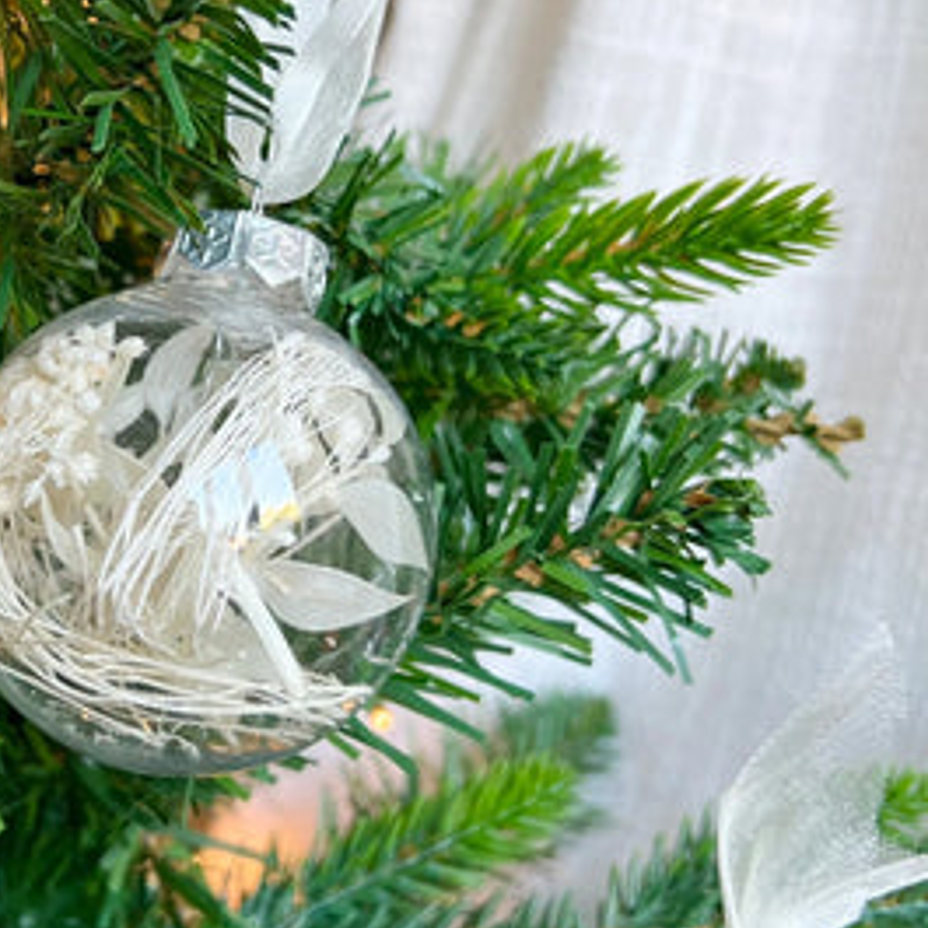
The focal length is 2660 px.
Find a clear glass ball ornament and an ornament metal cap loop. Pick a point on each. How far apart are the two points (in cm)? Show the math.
Clear glass ball ornament: at (194, 516), depth ≈ 31.6 cm
Ornament metal cap loop: at (253, 253), depth ≈ 34.3 cm
Gap in the image plane ≈ 3.4 cm
Depth gap = 34.3 − 31.6 = 2.7 cm
Straight-line distance = √(gap in the image plane² + depth gap²) = √(3.4² + 2.7²) = 4.3 cm
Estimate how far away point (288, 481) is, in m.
0.320
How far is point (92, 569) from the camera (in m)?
0.320
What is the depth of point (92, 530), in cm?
32.1
